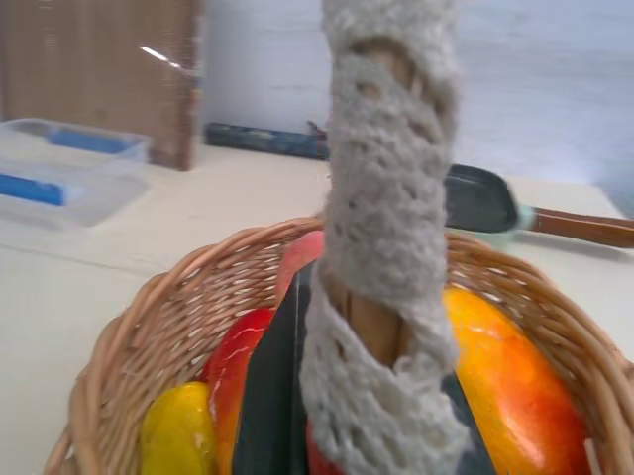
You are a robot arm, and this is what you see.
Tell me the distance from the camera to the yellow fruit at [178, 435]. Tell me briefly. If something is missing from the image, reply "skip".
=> 145 millimeters.
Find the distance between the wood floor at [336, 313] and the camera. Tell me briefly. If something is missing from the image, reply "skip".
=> skip
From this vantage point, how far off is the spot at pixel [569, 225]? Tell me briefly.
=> 404 millimeters, roughly.
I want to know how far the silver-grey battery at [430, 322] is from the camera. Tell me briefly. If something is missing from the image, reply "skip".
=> skip
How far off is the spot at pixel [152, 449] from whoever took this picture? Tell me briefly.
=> Roughly 146 millimeters.
